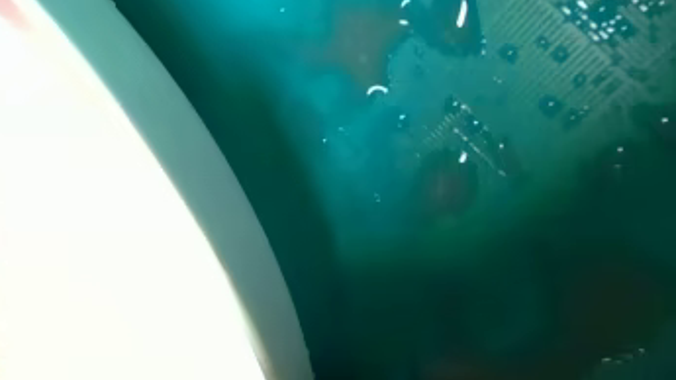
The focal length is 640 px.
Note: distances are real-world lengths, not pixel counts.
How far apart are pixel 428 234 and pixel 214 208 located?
2.7cm

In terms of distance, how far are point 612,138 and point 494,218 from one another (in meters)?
0.015

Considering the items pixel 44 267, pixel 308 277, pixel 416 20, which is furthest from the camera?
pixel 44 267

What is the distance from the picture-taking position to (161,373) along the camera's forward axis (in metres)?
0.108

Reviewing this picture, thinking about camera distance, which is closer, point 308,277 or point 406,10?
point 406,10

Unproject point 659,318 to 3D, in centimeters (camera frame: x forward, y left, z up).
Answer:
(6.7, -3.4, -1.3)

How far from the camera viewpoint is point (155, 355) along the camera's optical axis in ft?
0.351

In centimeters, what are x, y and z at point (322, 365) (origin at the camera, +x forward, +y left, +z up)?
(9.1, 0.2, -2.5)

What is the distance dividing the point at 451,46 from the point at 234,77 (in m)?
0.027

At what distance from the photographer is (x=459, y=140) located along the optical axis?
0.225 feet

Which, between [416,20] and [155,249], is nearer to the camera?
[416,20]

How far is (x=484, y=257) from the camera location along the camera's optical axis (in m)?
0.073

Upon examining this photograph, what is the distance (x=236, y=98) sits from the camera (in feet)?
0.260

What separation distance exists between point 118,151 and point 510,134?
0.055m

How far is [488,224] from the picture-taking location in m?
0.071

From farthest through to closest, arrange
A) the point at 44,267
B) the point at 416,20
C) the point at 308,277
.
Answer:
the point at 44,267 → the point at 308,277 → the point at 416,20

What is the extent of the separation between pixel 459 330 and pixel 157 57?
0.052m

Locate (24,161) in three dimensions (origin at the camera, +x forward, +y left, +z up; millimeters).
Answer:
(101, 51, 5)

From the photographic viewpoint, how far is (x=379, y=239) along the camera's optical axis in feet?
0.257

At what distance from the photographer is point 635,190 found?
0.063 meters

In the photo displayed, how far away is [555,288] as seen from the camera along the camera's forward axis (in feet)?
0.233
